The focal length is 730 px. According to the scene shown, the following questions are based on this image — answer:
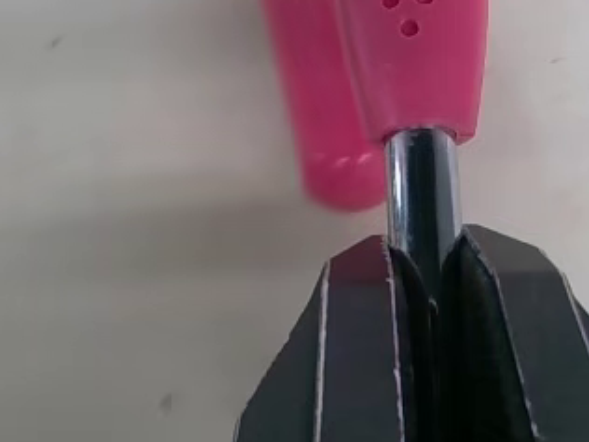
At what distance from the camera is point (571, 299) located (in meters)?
0.07

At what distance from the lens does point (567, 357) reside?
0.06 meters

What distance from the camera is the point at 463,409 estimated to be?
0.08 meters

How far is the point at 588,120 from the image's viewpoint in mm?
140

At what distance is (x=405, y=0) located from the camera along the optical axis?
0.10m

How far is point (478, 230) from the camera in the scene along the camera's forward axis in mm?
89

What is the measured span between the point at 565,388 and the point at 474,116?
4.6 centimetres

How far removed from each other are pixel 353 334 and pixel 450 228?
27 millimetres

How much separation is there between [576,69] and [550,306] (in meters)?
0.09

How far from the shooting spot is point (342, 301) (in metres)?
0.07

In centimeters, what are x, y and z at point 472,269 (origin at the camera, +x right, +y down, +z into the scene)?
(2.0, 0.5, 8.1)

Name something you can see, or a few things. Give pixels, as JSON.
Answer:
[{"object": "red-handled screwdriver", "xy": [304, 45]}]

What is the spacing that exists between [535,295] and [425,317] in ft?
0.05

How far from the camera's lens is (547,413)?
0.195 ft

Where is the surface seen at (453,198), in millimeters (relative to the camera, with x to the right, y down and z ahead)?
(21, -3, 93)
